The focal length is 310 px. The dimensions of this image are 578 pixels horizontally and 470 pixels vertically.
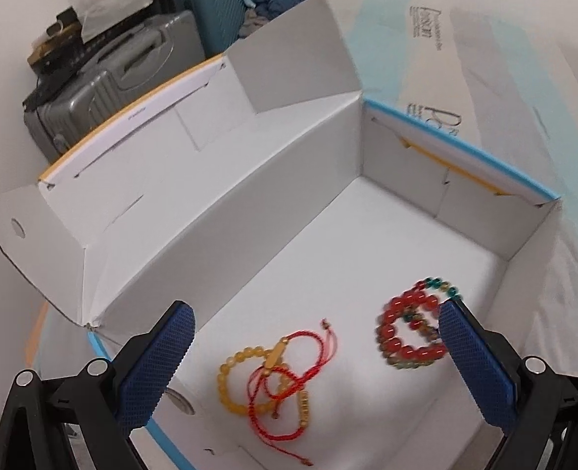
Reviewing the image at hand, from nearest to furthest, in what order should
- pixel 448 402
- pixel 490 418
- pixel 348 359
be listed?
pixel 490 418
pixel 448 402
pixel 348 359

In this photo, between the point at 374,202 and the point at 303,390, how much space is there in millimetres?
229

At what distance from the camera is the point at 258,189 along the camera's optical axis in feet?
0.842

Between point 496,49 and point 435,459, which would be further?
point 496,49

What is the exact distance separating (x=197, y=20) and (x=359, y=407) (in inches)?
34.96

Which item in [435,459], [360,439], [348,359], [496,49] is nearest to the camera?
[435,459]

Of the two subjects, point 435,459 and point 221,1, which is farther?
point 221,1

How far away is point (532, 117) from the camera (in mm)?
444

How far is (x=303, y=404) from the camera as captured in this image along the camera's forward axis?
0.786 ft

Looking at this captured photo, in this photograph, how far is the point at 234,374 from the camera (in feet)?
0.864

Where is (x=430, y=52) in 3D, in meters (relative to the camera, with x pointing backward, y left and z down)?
(-0.600, -0.345, -0.454)

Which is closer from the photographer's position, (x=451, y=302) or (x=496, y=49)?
(x=451, y=302)

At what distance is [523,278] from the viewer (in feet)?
0.673

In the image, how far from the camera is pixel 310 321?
288mm

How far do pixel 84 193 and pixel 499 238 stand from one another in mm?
515

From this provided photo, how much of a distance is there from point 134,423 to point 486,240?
0.352 meters

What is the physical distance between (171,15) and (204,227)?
0.683 m

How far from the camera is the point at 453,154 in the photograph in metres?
0.254

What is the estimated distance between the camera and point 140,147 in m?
0.377

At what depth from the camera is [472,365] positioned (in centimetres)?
7.7

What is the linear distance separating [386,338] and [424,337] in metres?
0.039

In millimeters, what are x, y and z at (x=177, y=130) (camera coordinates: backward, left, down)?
(-405, 164, -148)

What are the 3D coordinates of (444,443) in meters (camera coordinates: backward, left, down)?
(-0.140, -0.093, 0.134)
